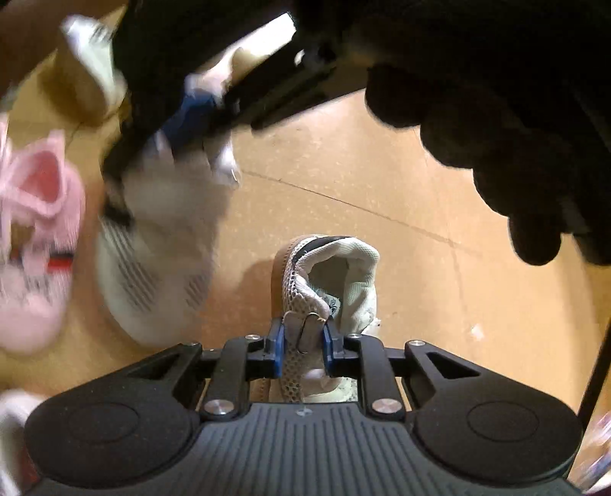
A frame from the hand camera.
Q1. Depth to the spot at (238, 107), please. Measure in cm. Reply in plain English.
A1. From where the picture was taken, the spot at (238, 107) is about 12.7 centimetres away.

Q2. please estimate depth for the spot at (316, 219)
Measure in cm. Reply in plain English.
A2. The spot at (316, 219) sits 30.1 centimetres from the camera.

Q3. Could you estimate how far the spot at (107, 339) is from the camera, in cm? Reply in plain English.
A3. The distance from the camera to the spot at (107, 339) is 15.7 centimetres.

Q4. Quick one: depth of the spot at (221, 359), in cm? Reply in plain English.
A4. The distance from the camera to the spot at (221, 359) is 8.4 centimetres.

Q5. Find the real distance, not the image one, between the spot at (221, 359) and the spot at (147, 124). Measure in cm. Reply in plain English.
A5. The distance separating the spot at (221, 359) and the spot at (147, 124) is roughly 9.1 centimetres.

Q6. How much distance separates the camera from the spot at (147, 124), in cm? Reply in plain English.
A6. The photo places the spot at (147, 124) at a depth of 9.1 centimetres.

